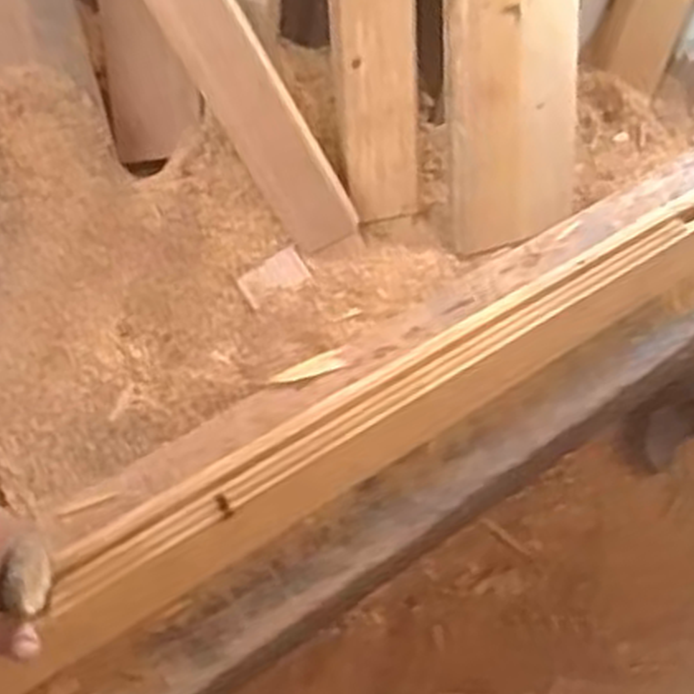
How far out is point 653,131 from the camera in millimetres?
1714

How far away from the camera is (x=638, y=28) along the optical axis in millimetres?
1709

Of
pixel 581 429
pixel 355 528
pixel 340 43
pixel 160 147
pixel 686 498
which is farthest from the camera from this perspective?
pixel 686 498

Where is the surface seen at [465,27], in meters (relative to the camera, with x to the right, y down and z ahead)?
(0.144, -0.388, 1.221)

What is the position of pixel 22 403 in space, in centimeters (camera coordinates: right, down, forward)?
(-38.0, 6.5, 121.0)

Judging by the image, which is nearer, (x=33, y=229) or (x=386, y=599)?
(x=33, y=229)

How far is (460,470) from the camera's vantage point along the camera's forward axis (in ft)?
2.763

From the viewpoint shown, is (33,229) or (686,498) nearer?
(33,229)

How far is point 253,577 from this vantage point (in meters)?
0.765

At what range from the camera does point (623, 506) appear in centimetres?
154.0

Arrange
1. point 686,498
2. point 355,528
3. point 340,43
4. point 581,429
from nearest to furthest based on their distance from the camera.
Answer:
1. point 355,528
2. point 581,429
3. point 340,43
4. point 686,498

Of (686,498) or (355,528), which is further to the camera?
(686,498)

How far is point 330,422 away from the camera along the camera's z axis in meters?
0.728

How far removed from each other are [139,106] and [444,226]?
16.56 inches

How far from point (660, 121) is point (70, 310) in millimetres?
1062

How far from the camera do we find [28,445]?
1202mm

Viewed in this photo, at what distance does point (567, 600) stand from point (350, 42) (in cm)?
82.4

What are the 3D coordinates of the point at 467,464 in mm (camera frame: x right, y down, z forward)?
(101, 97, 846)

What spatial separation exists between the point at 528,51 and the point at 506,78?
1.75 inches

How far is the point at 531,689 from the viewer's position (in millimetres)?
1389

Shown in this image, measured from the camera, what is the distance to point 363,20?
1.209m

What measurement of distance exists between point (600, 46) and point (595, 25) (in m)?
0.039

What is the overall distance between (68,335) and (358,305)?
0.355 meters
